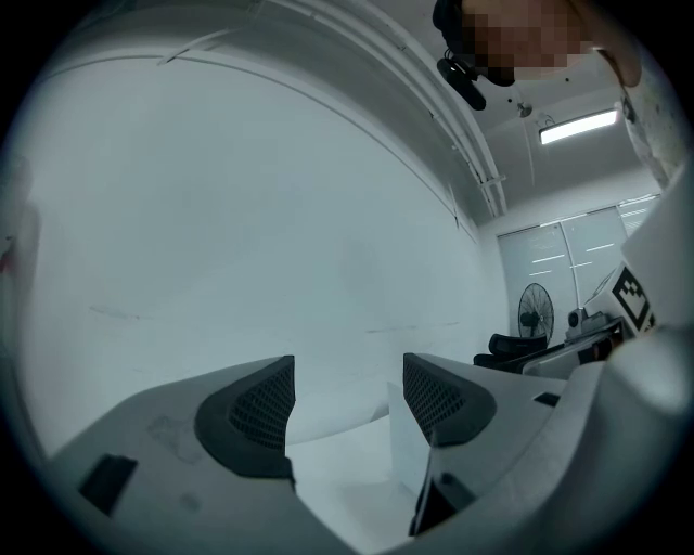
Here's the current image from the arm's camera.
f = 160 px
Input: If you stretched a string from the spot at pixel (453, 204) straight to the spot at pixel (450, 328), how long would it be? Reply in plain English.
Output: Straight-line distance, the spot at pixel (453, 204) to the spot at pixel (450, 328): 1365 mm.
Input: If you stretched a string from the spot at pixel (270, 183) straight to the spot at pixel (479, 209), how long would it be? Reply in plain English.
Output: Straight-line distance, the spot at pixel (270, 183) to the spot at pixel (479, 209): 3157 mm.
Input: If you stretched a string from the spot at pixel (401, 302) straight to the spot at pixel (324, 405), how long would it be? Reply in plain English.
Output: Straight-line distance, the spot at pixel (401, 302) to the spot at pixel (324, 405): 502 mm.
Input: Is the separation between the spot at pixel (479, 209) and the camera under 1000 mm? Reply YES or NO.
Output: NO.
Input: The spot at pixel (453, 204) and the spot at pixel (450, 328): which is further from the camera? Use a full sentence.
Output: Given the spot at pixel (453, 204) and the spot at pixel (450, 328), the farther one from the lens is the spot at pixel (453, 204).
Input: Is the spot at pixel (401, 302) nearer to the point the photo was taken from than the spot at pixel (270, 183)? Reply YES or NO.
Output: NO.
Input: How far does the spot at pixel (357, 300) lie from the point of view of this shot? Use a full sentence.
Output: From where the picture was taken, the spot at pixel (357, 300) is about 556 mm away.
